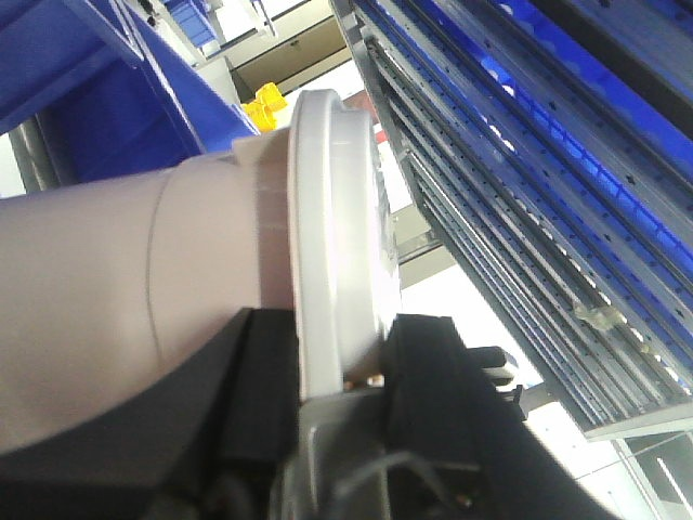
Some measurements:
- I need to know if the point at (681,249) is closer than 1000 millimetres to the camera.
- yes
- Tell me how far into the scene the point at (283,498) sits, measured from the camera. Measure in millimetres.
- 84 millimetres
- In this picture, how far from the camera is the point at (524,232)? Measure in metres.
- 0.923 metres
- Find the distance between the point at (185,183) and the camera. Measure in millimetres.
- 138 millimetres
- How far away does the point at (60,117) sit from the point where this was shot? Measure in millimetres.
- 633 millimetres
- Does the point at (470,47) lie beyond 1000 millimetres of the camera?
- no
